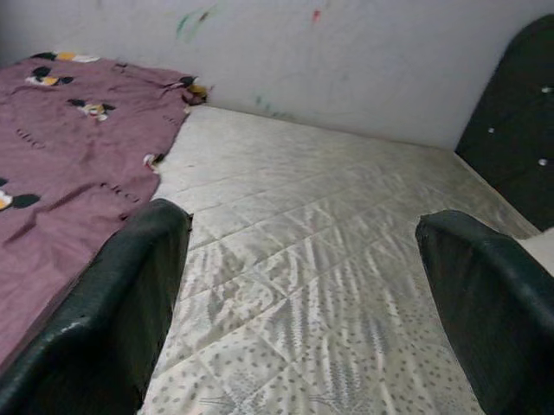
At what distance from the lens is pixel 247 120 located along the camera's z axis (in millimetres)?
1301

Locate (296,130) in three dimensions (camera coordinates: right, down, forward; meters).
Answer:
(0.063, -0.278, 1.315)

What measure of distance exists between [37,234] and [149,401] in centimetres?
35.8

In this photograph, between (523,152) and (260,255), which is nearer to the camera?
(260,255)

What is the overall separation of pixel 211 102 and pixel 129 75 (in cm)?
30.5

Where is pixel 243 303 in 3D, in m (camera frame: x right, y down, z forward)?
(-0.062, 0.169, 0.591)

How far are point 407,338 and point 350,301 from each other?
113 millimetres

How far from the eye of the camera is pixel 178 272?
93mm

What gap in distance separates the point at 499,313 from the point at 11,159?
0.96 m

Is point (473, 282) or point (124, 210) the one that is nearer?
point (473, 282)

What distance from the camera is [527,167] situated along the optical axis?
1.10m

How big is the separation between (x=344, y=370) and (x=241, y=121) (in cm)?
96.8

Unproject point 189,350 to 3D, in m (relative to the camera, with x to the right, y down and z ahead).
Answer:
(-0.131, 0.212, 0.502)

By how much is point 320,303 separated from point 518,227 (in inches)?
29.80

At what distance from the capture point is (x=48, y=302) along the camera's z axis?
474mm

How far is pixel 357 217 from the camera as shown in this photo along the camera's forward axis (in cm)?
89.4

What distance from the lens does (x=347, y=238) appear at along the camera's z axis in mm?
810

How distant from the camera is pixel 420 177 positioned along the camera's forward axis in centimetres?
119.0

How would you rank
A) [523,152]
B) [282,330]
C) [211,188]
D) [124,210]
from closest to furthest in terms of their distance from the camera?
[282,330]
[124,210]
[211,188]
[523,152]

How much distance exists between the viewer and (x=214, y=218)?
76.8 centimetres

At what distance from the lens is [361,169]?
115.3 cm

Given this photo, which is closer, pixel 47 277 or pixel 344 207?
pixel 47 277

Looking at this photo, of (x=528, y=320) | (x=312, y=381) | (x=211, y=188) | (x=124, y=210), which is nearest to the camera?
(x=528, y=320)
